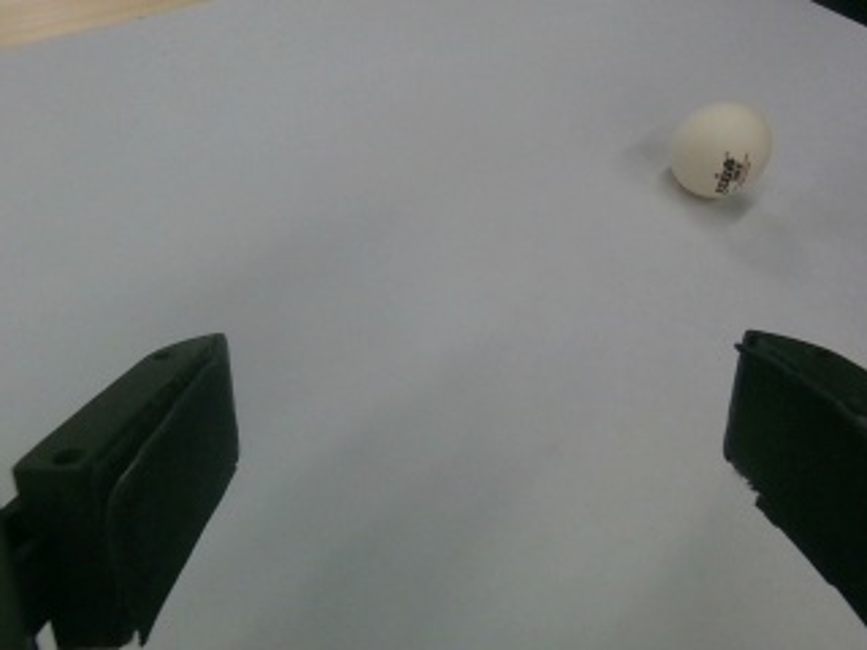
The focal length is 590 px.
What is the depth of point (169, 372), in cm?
7.3
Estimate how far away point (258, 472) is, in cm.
17.0
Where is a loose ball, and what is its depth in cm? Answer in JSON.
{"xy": [719, 150], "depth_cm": 24.0}
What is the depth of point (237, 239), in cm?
22.2
